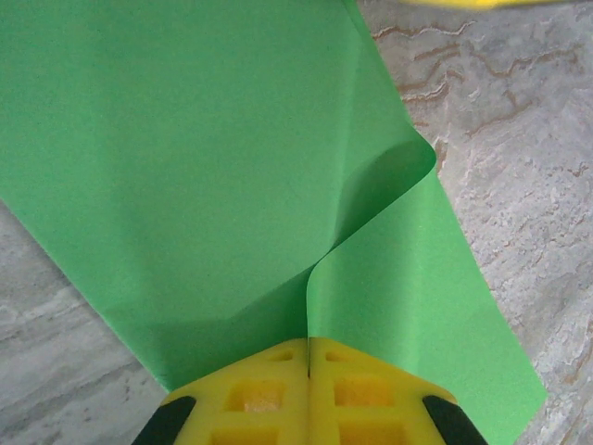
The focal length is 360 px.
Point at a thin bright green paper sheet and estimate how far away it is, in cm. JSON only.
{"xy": [202, 153], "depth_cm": 8.3}
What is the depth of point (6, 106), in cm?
6.6
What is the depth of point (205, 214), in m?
0.083
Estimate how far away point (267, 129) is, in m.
0.091
